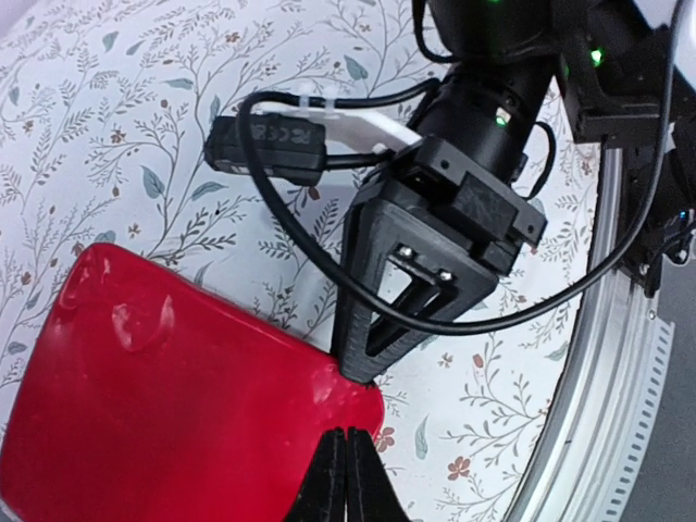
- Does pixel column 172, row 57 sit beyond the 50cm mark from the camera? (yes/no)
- No
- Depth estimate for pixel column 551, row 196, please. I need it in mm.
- Roughly 293mm from the viewpoint.
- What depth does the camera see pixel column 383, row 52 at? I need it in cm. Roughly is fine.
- The depth is 31cm.
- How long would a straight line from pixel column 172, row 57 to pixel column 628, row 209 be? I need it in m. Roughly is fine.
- That's roughly 0.46m.
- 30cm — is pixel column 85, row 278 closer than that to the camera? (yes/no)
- Yes
